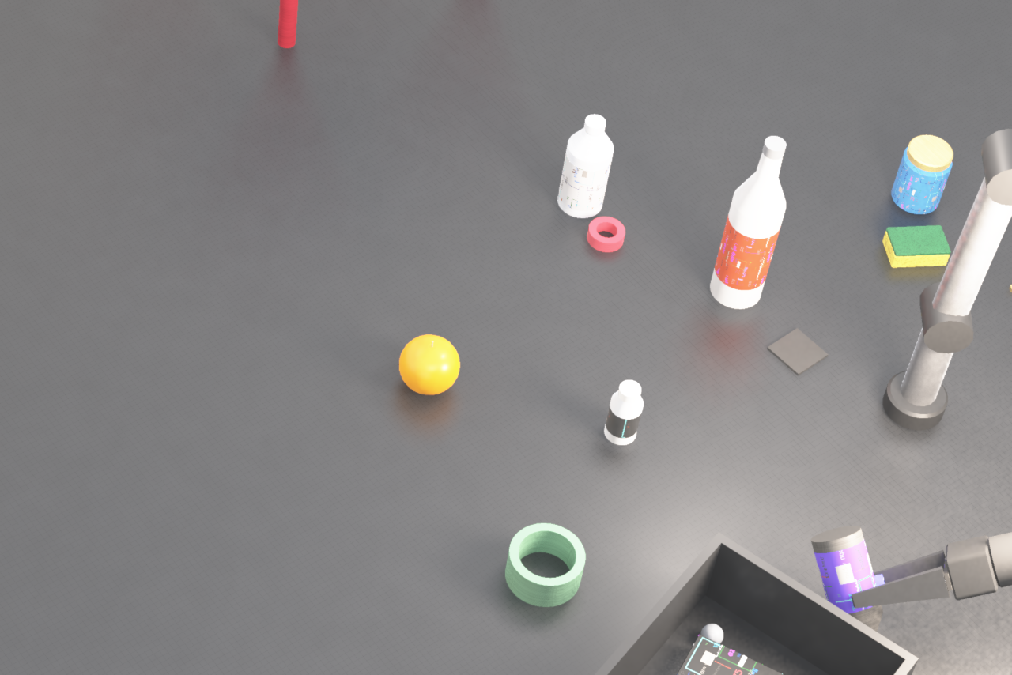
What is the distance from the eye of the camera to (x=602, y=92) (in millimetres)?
3847

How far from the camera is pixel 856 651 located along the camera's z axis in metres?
3.10

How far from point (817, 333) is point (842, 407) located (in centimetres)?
14.0

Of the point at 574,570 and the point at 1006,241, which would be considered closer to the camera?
the point at 574,570

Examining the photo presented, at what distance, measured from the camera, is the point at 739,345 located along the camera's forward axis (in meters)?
3.53

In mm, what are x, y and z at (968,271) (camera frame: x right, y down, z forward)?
(613, -87, 3235)

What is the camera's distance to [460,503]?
3.28 metres

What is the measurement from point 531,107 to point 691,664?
1.06 m

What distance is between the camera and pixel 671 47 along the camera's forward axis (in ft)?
12.91

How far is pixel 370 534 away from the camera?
3229mm

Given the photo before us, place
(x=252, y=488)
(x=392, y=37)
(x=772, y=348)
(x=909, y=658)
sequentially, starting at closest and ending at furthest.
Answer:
1. (x=909, y=658)
2. (x=252, y=488)
3. (x=772, y=348)
4. (x=392, y=37)

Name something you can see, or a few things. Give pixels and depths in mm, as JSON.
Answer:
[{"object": "bottle", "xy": [846, 571], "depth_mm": 3117}]

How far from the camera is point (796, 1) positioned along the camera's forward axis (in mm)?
4049

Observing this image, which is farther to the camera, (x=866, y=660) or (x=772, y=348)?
(x=772, y=348)

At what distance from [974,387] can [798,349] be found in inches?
10.22

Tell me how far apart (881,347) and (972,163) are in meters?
0.44

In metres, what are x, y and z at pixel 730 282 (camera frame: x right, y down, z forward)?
(0.325, -0.080, 3.539)

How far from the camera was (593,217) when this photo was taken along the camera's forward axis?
12.019 feet
